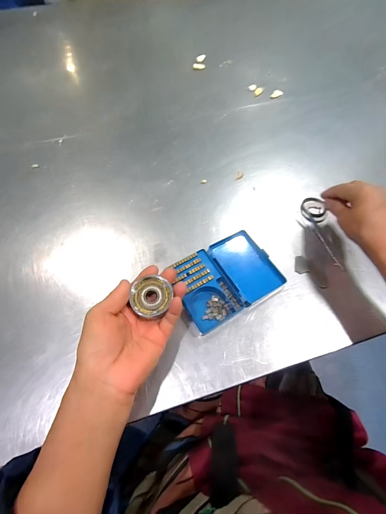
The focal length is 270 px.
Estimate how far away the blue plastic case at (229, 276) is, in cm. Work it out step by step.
Opposite edges: (183, 306), (266, 253)
Physical size ≈ 13.9 cm
Size in the image = √((266 - 183)² + (306 - 253)²) = 98 px
Distance = focal length × physical size / size in the image = 270 × 13.9 / 98 = 38.3 cm
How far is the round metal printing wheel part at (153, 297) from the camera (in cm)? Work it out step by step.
Opposite edges: (151, 275), (151, 319)
Physical size ≈ 5.0 cm
Size in the image = 319 - 275 = 44 px
Distance = focal length × physical size / size in the image = 270 × 5.0 / 44 = 30.7 cm
